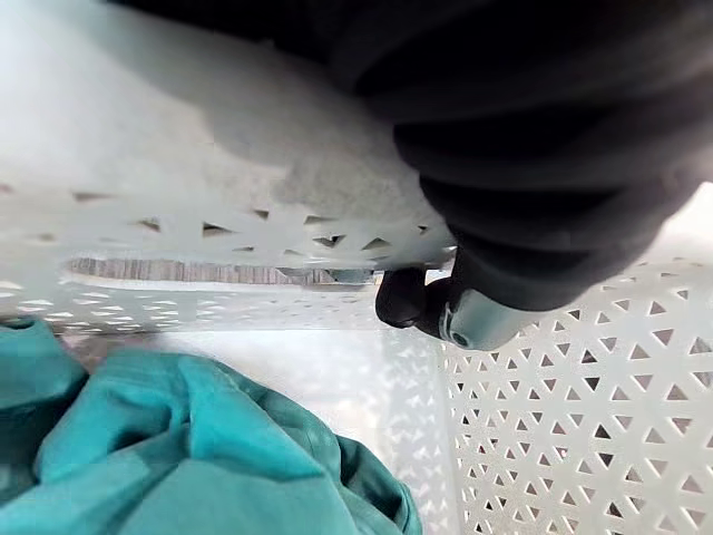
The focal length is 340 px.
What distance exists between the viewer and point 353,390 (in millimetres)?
226

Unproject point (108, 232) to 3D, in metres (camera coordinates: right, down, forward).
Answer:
(-0.054, -0.010, 0.071)

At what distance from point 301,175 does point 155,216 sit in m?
0.032

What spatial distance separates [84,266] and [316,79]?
0.086 meters

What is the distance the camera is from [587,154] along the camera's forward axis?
0.044 meters

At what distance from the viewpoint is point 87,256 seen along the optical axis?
0.082 m

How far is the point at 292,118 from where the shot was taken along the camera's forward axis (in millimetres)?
51

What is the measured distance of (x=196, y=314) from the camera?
15.1 cm

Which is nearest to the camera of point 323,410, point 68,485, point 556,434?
point 68,485

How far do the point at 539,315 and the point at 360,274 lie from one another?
0.056 metres

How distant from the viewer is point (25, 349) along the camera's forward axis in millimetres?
115

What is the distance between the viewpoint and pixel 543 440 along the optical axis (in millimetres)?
171

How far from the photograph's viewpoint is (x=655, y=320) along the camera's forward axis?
134mm

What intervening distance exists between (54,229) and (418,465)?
0.231 m

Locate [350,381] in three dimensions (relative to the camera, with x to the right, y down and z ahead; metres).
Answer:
(-0.010, 0.069, 0.226)

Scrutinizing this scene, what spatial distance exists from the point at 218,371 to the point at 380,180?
0.313 feet

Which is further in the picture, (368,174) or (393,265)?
(393,265)

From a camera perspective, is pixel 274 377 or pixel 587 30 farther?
pixel 274 377

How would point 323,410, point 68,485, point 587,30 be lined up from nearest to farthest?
point 587,30 < point 68,485 < point 323,410

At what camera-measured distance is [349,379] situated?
0.226m

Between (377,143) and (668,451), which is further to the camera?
(668,451)

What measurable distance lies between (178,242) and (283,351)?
142mm

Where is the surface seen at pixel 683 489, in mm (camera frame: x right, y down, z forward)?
(118, 78, 123)
